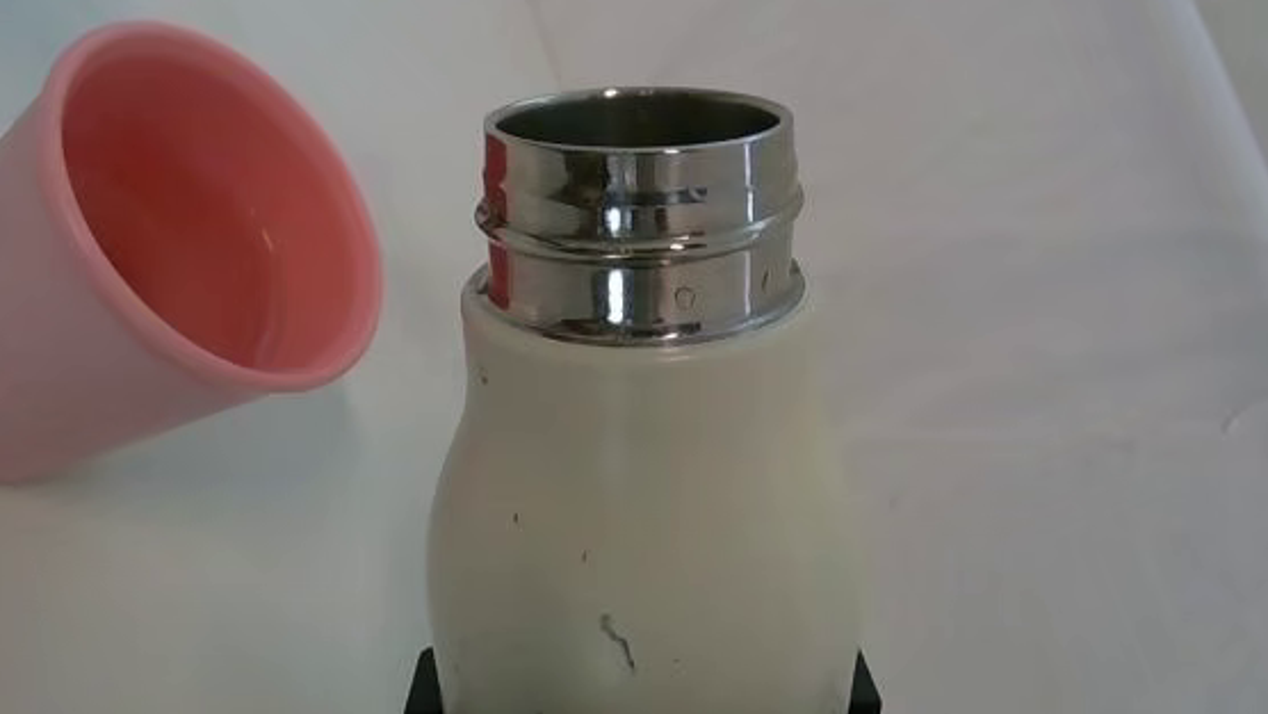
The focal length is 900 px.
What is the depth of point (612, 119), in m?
0.138
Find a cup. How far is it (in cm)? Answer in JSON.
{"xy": [153, 263], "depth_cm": 19.5}
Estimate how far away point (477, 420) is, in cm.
12.0
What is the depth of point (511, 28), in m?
0.499
